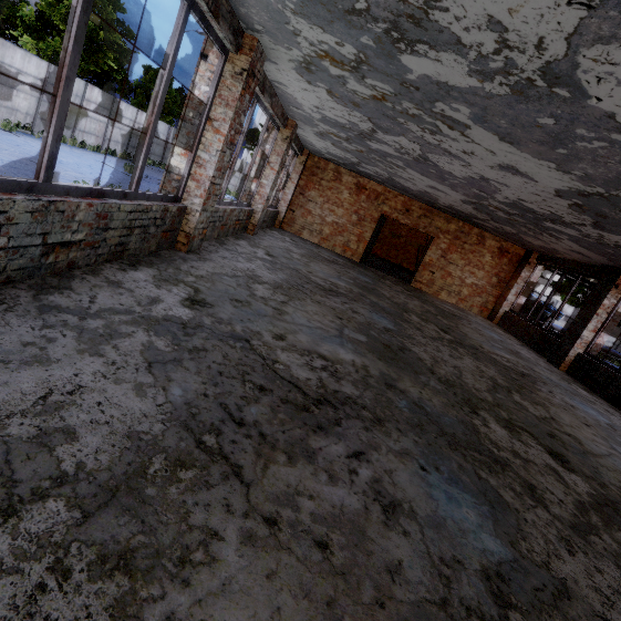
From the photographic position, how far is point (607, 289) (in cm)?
970

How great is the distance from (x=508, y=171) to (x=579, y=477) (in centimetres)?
443

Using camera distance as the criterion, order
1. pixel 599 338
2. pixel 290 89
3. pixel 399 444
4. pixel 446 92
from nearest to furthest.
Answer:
1. pixel 399 444
2. pixel 446 92
3. pixel 290 89
4. pixel 599 338

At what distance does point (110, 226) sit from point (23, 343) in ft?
6.06

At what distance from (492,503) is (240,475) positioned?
2.01 meters

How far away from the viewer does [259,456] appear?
2.21 m

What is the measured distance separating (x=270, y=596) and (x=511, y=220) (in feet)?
34.6

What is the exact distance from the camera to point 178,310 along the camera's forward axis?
3.60m

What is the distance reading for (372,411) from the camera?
131 inches

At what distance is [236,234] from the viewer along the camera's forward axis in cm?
893

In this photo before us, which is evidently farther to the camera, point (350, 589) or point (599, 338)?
point (599, 338)

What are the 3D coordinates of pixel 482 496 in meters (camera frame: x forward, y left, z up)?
(2.80, -1.33, -1.43)

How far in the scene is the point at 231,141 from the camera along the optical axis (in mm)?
5373

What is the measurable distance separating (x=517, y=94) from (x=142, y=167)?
4001mm

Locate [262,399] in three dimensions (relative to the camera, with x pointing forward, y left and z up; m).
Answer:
(2.78, 0.37, -0.68)

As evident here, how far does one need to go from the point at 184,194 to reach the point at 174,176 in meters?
0.29

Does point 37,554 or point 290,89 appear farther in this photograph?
point 290,89

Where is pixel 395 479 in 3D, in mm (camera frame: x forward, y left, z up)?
(2549, -601, -1187)

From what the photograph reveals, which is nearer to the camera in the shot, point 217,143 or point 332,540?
point 332,540

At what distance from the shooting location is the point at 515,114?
370 centimetres

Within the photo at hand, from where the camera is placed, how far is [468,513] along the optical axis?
2546 millimetres

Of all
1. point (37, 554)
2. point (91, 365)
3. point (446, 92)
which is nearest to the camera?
point (37, 554)

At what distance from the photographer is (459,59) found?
10.3 ft
